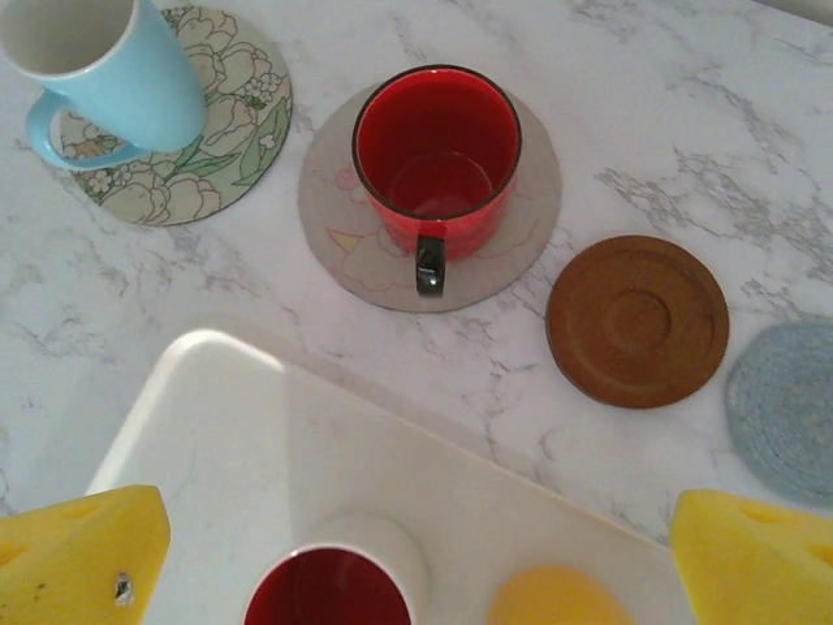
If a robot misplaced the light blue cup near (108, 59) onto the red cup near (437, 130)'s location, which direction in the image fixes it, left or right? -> left
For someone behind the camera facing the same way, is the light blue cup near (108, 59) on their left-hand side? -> yes
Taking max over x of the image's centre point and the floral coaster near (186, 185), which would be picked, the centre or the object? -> the centre
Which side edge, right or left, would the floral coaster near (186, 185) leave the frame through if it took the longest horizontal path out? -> right
